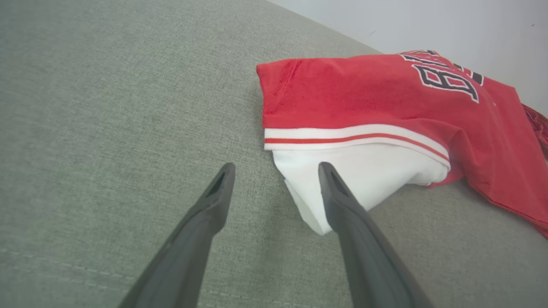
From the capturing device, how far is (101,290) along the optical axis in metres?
0.09

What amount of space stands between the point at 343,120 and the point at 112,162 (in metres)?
0.16

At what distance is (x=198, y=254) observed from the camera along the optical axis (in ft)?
0.23

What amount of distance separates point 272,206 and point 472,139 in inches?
7.77

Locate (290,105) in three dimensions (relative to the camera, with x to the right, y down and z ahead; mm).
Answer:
(11, -44, 158)

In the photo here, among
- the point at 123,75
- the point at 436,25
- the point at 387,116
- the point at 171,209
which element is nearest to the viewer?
the point at 171,209

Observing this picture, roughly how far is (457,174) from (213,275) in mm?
239

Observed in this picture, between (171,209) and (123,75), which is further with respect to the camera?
(123,75)

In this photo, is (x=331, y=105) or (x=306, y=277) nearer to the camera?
(x=306, y=277)

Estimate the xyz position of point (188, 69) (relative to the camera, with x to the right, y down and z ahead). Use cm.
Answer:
(-7.2, -7.8, 17.0)

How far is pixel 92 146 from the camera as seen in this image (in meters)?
0.12

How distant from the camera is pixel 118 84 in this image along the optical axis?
0.467ft

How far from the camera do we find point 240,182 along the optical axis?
138mm

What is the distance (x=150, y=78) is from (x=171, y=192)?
0.306ft

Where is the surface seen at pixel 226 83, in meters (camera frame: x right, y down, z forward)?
(-0.042, -0.068, 0.175)

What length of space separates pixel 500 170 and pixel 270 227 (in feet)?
0.78

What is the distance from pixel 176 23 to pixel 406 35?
0.62 m

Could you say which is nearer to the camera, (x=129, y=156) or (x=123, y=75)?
(x=129, y=156)

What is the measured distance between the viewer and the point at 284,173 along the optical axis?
0.492 feet

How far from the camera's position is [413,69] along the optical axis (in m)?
0.18

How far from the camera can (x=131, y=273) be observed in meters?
0.10

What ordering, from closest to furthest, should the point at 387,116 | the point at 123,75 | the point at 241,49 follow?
the point at 123,75, the point at 387,116, the point at 241,49

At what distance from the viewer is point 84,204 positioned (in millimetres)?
105
